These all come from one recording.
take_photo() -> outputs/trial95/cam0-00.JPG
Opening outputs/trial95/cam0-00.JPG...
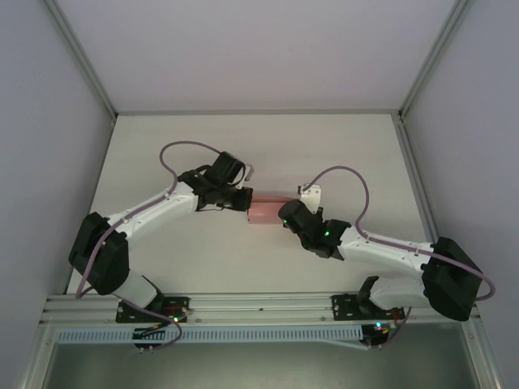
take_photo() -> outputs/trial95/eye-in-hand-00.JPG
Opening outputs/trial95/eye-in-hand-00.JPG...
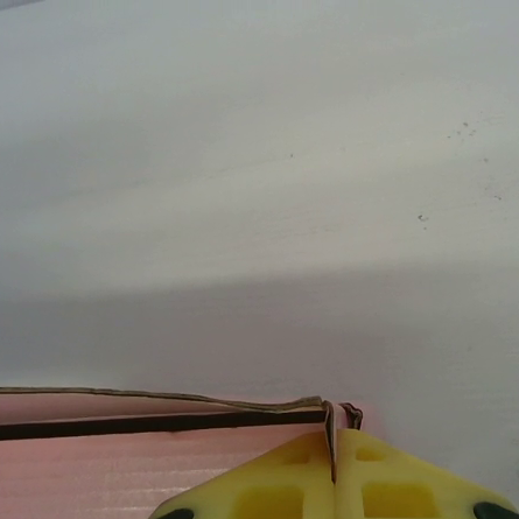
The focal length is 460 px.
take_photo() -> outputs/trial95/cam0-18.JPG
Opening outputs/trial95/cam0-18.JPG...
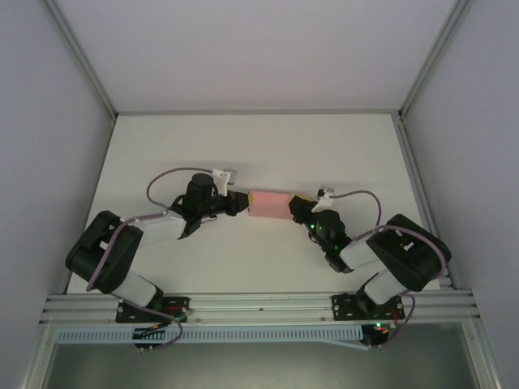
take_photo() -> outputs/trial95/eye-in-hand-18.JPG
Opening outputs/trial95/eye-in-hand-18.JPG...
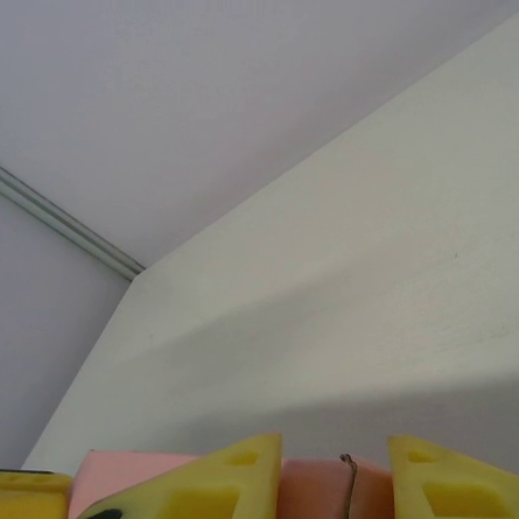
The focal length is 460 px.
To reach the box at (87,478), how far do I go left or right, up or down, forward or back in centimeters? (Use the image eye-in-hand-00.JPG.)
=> 11.4 cm left; 10.7 cm down; 8.3 cm forward.
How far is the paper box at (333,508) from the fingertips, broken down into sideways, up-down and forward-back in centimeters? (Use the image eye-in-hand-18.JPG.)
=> 0.1 cm right; 0.0 cm down; 1.3 cm back.
